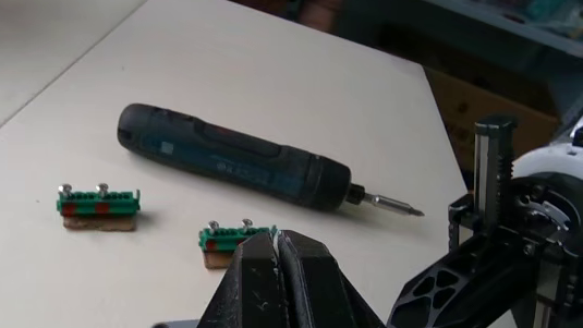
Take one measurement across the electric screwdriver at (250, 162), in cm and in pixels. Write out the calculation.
Real size ≈ 23.8 cm
Endpoints: (118, 122), (422, 214)
Apparent size = sqrt((422 - 118)^2 + (214 - 122)^2) = 318 px
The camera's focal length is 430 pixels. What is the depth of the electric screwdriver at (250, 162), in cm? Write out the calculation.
Depth = focal length * real size / apparent size = 430 * 23.8 / 318 = 32.2 cm
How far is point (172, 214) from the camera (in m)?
0.292
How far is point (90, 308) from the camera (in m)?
0.227
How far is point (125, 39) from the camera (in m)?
0.444
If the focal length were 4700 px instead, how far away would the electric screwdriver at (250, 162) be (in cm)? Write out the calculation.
Depth = focal length * real size / apparent size = 4700 * 23.8 / 318 = 351.8 cm
